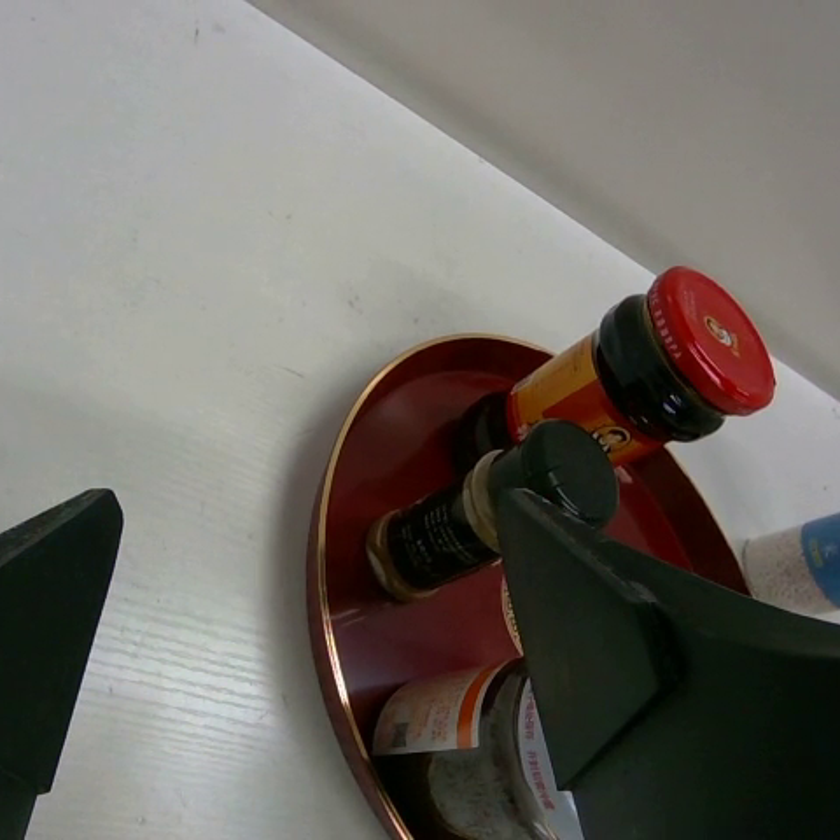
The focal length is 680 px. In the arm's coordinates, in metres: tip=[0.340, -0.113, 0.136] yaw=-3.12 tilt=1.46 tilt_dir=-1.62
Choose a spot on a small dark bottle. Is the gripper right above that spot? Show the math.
Small dark bottle: at (427, 543)
Going straight down, the gripper lands at: (127, 637)
Error right in the picture ≈ 0.101 m
Error up in the picture ≈ 0.041 m
Picture right, in the arm's axes = (cos(yaw), sin(yaw)) = (cos(-3.12), sin(-3.12)) = (-1.000, -0.022)
Picture up, in the arm's axes = (-sin(yaw), cos(yaw)) = (0.022, -1.000)
Move = error right × picture right + error up × picture up = 0.101 × (-1.000, -0.022) + 0.041 × (0.022, -1.000) = (-0.100, -0.043) m
Goal = tip + move = (0.340, -0.113) + (-0.100, -0.043) = (0.240, -0.156) m
Length of the move = √((-0.100)² + (-0.043)²) = 0.109 m
Lined up (within 0.02 m)? 0.109 ≥ 0.02, so no
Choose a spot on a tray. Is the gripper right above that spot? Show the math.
Tray: at (377, 643)
Going straight down, the gripper lands at: (127, 637)
Error right in the picture ≈ 0.103 m
Error up in the picture ≈ 0.011 m
Picture right, in the arm's axes = (cos(yaw), sin(yaw)) = (cos(-3.12), sin(-3.12)) = (-1.000, -0.022)
Picture up, in the arm's axes = (-sin(yaw), cos(yaw)) = (0.022, -1.000)
Move = error right × picture right + error up × picture up = 0.103 × (-1.000, -0.022) + 0.011 × (0.022, -1.000) = (-0.103, -0.013) m
Goal = tip + move = (0.340, -0.113) + (-0.103, -0.013) = (0.237, -0.126) m
Length of the move = √((-0.103)² + (-0.013)²) = 0.104 m
Lined up (within 0.02 m)? 0.104 ≥ 0.02, so no
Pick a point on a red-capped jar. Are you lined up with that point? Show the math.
Red-capped jar: at (676, 359)
Going straight down, the gripper lands at: (127, 637)
Error right in the picture ≈ 0.149 m
Error up in the picture ≈ 0.091 m
Picture right, in the arm's axes = (cos(yaw), sin(yaw)) = (cos(-3.12), sin(-3.12)) = (-1.000, -0.022)
Picture up, in the arm's axes = (-sin(yaw), cos(yaw)) = (0.022, -1.000)
Move = error right × picture right + error up × picture up = 0.149 × (-1.000, -0.022) + 0.091 × (0.022, -1.000) = (-0.147, -0.094) m
Goal = tip + move = (0.340, -0.113) + (-0.147, -0.094) = (0.193, -0.207) m
Length of the move = √((-0.147)² + (-0.094)²) = 0.174 m
Lined up (within 0.02 m)? 0.174 ≥ 0.02, so no
